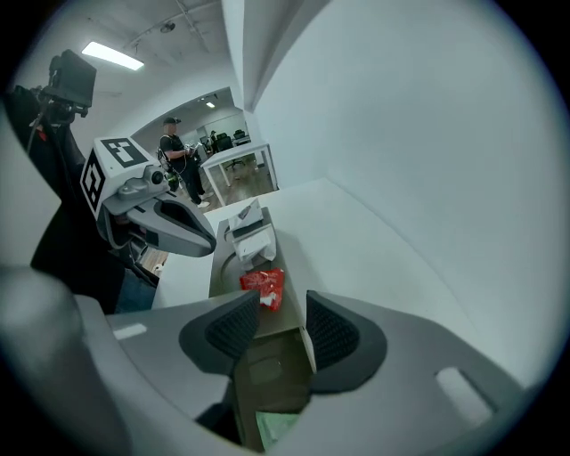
Along the camera's viewing axis, the red packet @ column 264, row 287 is 151 mm out.
The camera sees the point at column 337, row 211 at a depth of 345 mm.
The distance between the camera and the point at column 272, row 136 comes out to 1263 mm.
The point at column 208, row 109 lies at roughly 3595 mm from the camera.
The point at column 348, row 306 and the point at column 279, row 339 differ in depth, and the closer of them is the point at column 348, row 306.
The nearer to the camera, of the point at column 192, row 122 and the point at column 364, row 295, is the point at column 364, row 295.
